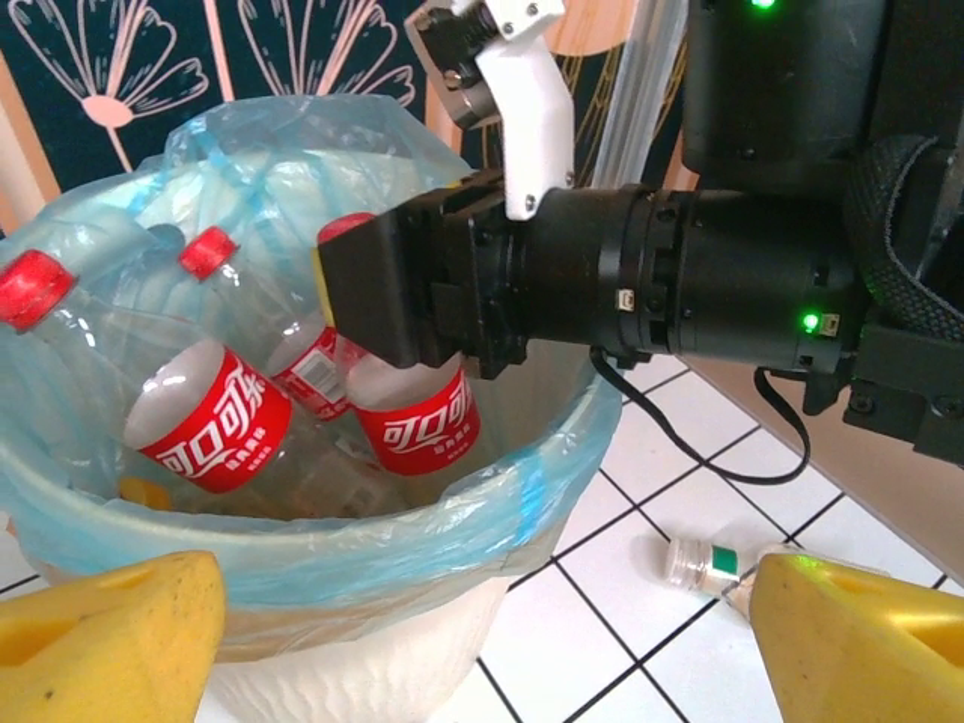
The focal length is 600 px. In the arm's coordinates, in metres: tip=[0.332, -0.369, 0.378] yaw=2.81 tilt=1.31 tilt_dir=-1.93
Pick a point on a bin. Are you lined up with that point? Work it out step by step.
Bin: at (452, 527)
Where the gripper would land, going straight down: below the image
Gap right in the image ≈ -0.002 m
Gap up in the image ≈ 0.060 m
Image right, in the arm's axes = (cos(yaw), sin(yaw)) = (cos(2.81), sin(2.81)) = (-0.946, 0.326)
Image up, in the arm's axes = (-sin(yaw), cos(yaw)) = (-0.326, -0.946)
Move = gap right × image right + gap up × image up = -0.002 × (-0.946, 0.326) + 0.060 × (-0.326, -0.946) = (-0.018, -0.057) m
Target = tip + move = (0.332, -0.369) + (-0.018, -0.057) = (0.314, -0.426) m
Distance to move = √((-0.018)² + (-0.057)²) = 0.060 m
Lined up (within 0.02 m)? 0.060 ≥ 0.02, so no
